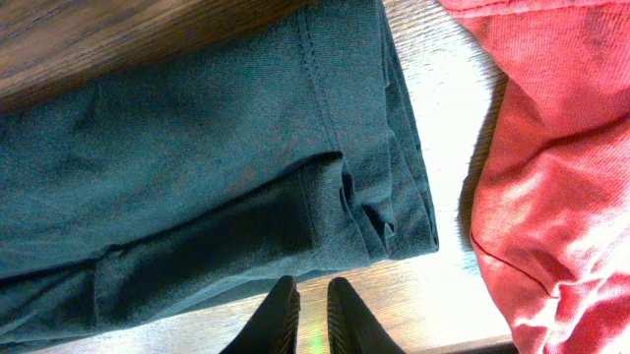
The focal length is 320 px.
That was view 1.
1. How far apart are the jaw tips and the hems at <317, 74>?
75mm.
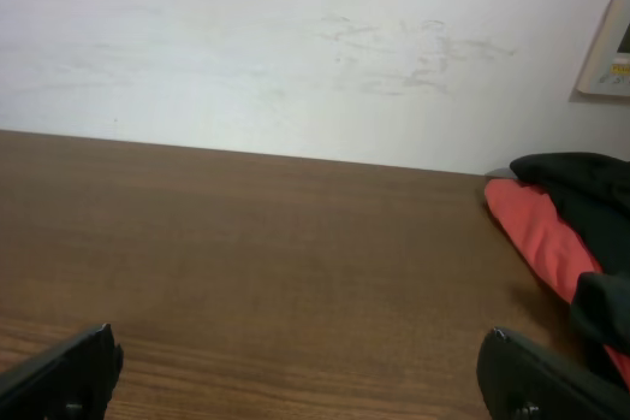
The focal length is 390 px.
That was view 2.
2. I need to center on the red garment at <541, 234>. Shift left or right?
Right.
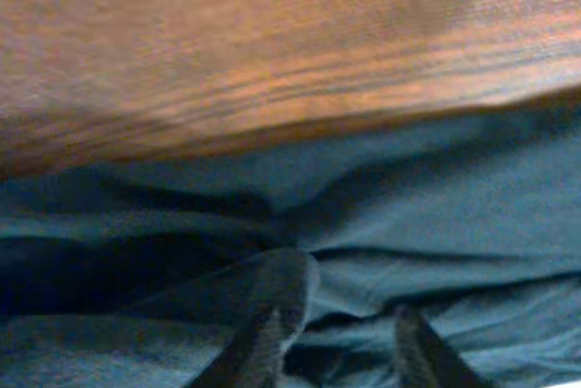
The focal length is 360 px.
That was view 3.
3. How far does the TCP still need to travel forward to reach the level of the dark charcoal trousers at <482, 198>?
69mm.
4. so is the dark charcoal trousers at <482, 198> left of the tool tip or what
No.
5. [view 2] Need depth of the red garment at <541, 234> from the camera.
434mm.
